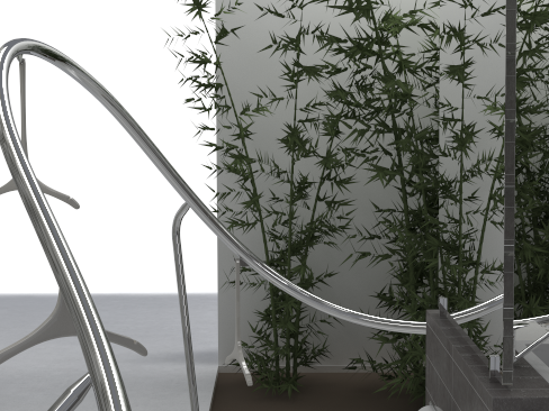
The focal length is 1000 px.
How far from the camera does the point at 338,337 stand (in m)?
7.00

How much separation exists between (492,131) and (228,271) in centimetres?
417

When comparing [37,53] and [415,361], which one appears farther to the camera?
[415,361]

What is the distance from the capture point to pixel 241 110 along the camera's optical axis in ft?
22.5

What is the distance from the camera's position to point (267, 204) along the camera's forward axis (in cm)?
691

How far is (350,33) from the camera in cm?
679

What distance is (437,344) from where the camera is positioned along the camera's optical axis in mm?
3762

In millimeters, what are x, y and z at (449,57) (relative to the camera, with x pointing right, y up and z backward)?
(643, 544, -3656)

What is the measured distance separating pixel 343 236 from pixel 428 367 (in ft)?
9.78

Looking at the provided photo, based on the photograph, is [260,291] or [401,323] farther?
[260,291]

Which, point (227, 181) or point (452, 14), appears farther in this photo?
point (227, 181)

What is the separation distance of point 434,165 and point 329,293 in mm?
1383

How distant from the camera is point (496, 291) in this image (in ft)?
9.62

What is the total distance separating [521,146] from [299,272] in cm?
157

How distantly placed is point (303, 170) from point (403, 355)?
1513mm

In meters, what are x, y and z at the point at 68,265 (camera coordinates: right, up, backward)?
(-0.48, -0.14, -2.34)

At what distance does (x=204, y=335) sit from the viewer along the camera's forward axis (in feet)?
26.1

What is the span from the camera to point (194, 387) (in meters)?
4.76

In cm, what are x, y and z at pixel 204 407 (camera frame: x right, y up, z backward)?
(-43, -122, -608)

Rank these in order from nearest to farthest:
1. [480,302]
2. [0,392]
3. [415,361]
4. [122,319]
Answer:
[480,302], [415,361], [0,392], [122,319]

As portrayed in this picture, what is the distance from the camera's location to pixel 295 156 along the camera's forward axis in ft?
22.6

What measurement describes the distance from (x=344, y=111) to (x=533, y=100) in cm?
120

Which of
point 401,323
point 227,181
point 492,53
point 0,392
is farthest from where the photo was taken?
point 227,181
